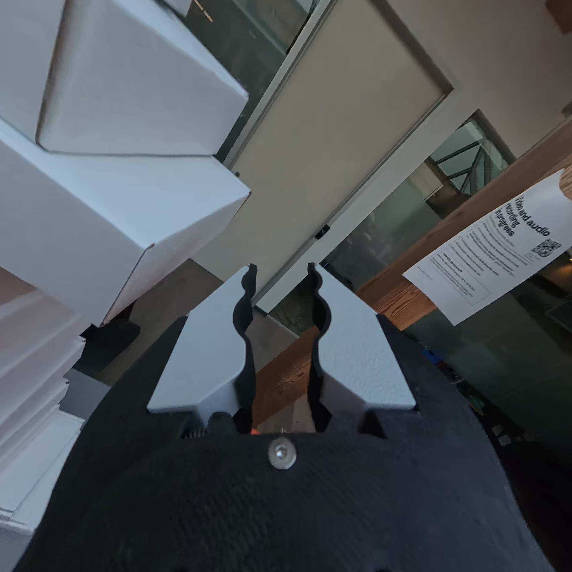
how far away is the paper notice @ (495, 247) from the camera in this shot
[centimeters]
Estimated at 74 cm.
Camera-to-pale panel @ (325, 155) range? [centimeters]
191 cm from the camera.
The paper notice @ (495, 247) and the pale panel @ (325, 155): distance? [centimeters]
It's about 153 cm.
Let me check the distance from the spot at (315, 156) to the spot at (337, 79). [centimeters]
Just about 49 cm.
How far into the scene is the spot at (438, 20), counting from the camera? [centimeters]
The depth is 144 cm.
